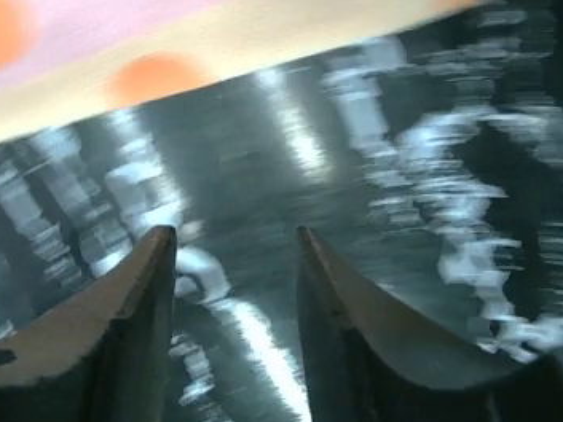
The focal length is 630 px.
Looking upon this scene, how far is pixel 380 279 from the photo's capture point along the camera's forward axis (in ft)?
0.97

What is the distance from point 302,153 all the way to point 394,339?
0.610 feet

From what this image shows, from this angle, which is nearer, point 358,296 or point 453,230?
point 358,296

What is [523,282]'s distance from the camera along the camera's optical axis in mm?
275

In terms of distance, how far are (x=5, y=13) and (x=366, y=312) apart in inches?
9.11

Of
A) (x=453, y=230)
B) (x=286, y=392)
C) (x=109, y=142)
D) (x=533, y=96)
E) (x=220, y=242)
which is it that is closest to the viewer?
(x=533, y=96)

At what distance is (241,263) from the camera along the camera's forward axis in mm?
314

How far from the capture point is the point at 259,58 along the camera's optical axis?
23.9cm

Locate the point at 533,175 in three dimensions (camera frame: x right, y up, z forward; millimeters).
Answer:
(96, 14, 243)

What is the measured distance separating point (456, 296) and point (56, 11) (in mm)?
214

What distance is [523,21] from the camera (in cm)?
20.9

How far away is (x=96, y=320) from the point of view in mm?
89

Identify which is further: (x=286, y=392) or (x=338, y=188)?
(x=286, y=392)

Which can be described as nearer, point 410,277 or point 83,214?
point 410,277

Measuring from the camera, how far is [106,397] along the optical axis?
3.05 inches

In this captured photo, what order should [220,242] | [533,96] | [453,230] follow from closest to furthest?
[533,96] → [453,230] → [220,242]

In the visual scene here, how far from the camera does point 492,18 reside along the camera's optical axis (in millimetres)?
211

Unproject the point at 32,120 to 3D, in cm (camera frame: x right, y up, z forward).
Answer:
(-11.9, 4.3, 28.9)

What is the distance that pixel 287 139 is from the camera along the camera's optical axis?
0.26 m

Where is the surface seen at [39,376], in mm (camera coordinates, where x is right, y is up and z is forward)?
(-25, -17, 63)

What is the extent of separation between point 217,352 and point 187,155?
13.3cm

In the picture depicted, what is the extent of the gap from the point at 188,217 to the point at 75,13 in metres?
0.11

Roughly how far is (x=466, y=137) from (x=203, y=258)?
0.476ft
